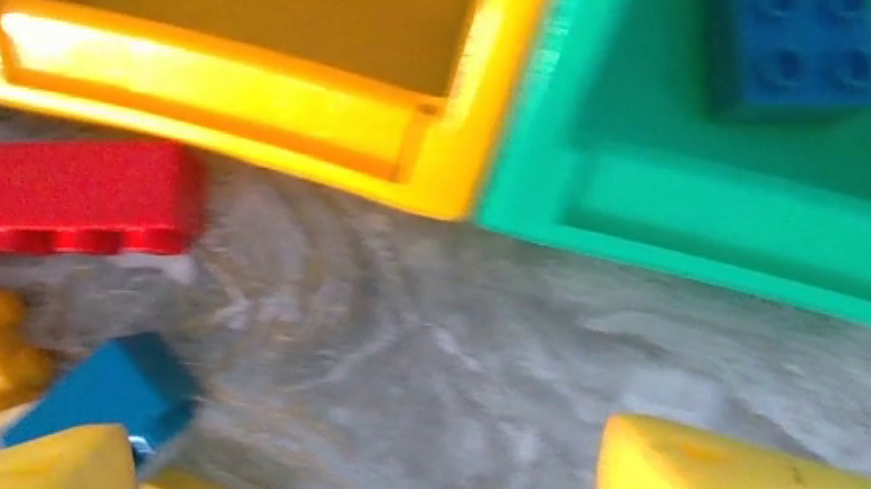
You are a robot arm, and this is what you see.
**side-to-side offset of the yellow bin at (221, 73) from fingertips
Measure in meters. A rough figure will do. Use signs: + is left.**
+0.03

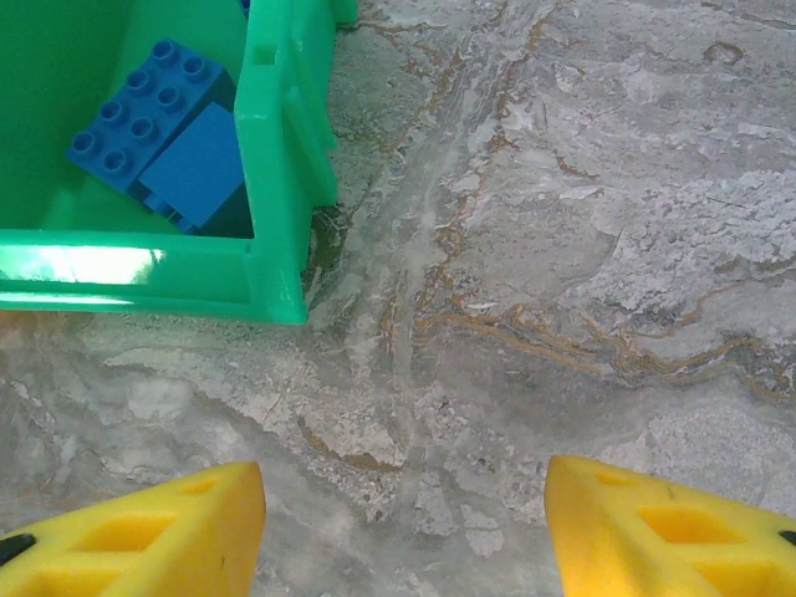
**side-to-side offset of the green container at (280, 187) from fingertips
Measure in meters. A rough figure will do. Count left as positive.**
+0.03

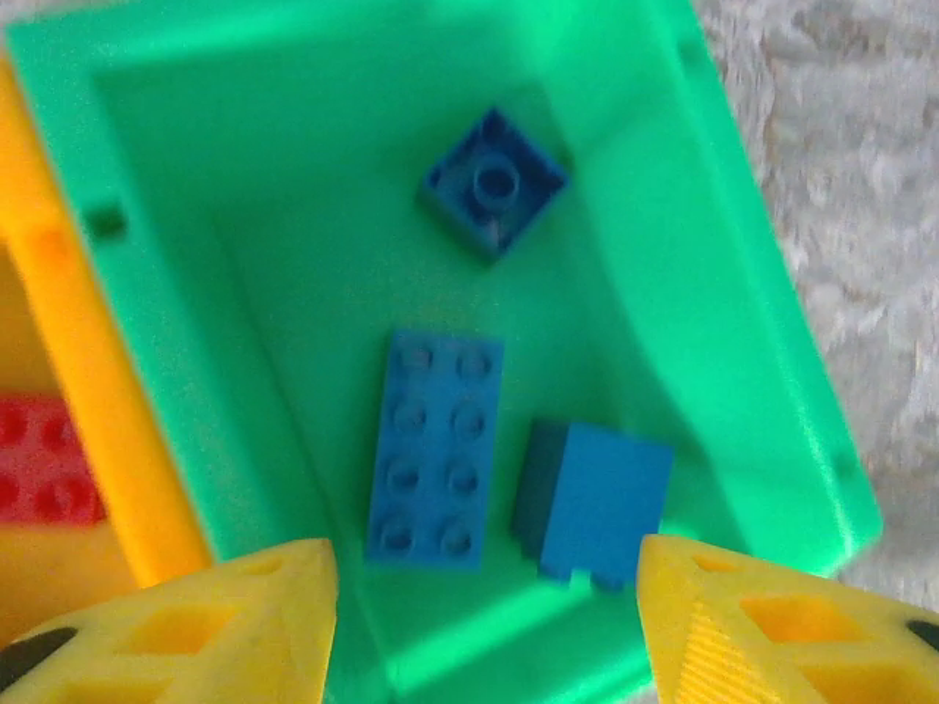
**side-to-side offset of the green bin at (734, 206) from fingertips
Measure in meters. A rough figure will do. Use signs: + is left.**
-0.05

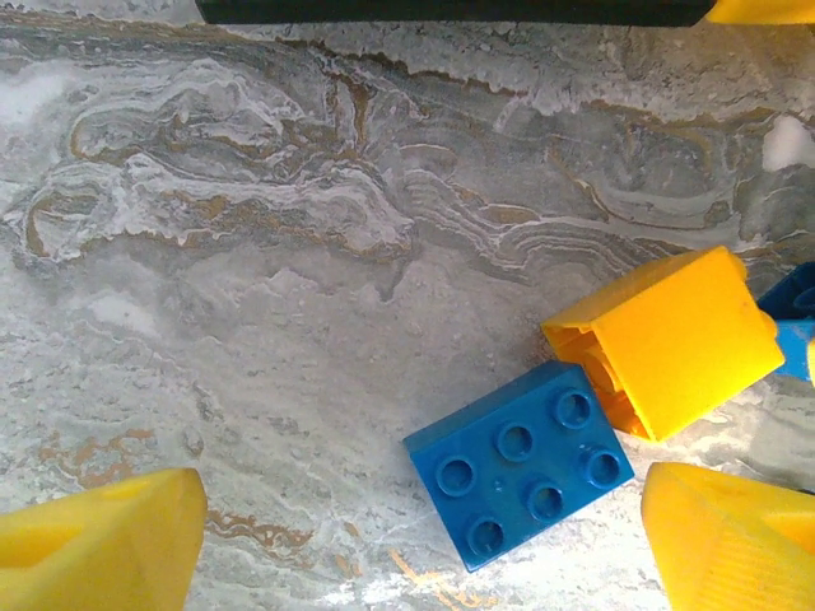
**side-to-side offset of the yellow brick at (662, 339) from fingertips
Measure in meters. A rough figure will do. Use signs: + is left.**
-0.05

